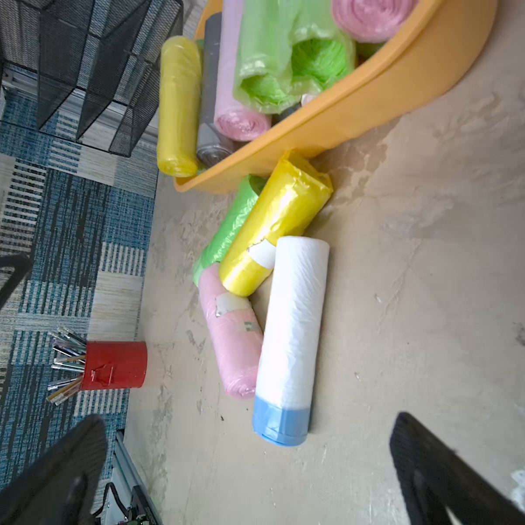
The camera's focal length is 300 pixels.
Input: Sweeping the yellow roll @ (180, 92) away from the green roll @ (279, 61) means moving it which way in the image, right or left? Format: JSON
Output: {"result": "left"}
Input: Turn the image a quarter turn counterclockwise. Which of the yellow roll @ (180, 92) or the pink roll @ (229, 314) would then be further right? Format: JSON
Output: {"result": "the pink roll"}
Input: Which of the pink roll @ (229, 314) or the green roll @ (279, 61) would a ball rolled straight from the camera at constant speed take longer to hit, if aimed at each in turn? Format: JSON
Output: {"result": "the pink roll"}
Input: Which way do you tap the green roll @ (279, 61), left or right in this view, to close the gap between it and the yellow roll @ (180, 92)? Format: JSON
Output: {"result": "left"}
